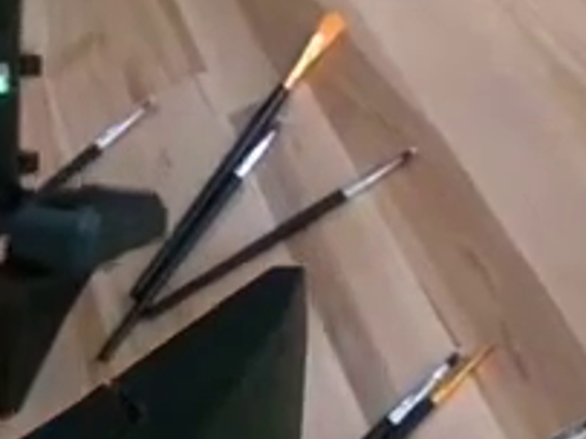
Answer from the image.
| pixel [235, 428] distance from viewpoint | 7.7 centimetres |
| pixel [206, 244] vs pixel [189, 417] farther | pixel [206, 244] |
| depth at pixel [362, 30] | 49.7 centimetres |
